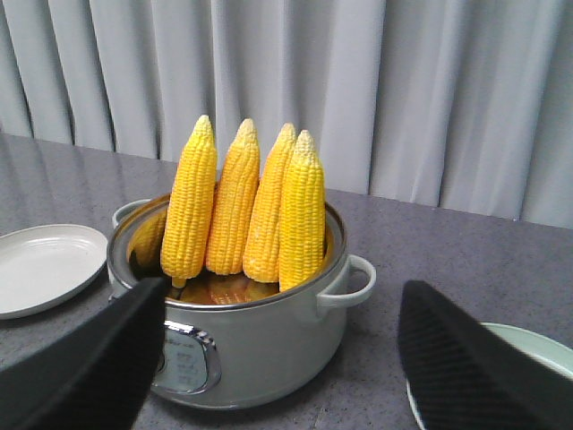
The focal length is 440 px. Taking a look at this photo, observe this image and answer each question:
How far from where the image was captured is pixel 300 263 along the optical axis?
17.71 inches

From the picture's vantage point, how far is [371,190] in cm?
82.6

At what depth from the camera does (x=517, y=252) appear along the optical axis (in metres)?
0.657

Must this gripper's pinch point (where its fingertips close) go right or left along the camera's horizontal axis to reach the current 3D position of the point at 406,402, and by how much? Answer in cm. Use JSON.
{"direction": "right", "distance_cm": 11.6}

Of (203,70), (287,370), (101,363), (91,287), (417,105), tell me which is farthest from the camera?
(203,70)

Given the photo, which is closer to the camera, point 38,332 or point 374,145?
point 38,332

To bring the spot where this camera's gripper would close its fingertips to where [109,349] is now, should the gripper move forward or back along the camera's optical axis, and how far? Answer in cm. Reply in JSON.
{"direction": "back", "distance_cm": 3.6}

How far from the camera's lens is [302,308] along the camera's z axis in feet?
1.230

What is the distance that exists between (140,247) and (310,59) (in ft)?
1.512

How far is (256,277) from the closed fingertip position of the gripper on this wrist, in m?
0.369

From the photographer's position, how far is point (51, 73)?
3.286ft

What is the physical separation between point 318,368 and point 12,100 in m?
1.036

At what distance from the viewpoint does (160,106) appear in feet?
3.110

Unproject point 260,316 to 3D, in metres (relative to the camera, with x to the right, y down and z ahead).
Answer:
(-0.021, 0.093, 0.358)

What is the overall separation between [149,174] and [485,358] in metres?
0.896

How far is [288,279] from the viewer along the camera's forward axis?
17.98 inches

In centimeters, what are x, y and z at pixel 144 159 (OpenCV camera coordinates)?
(-31.5, -9.4, 98.8)

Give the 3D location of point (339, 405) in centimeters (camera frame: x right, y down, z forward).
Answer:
(5.1, 19.6, 42.8)

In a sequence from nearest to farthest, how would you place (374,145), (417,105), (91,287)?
1. (91,287)
2. (417,105)
3. (374,145)

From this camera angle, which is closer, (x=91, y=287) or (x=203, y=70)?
(x=91, y=287)

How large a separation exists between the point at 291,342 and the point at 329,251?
0.314 feet

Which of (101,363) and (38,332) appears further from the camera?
(38,332)

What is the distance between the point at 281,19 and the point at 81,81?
496mm

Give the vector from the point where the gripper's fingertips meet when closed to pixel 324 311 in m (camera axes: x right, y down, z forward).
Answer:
(0.033, 0.067, 0.269)

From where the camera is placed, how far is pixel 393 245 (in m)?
0.675

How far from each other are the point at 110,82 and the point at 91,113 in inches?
4.12

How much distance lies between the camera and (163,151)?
981mm
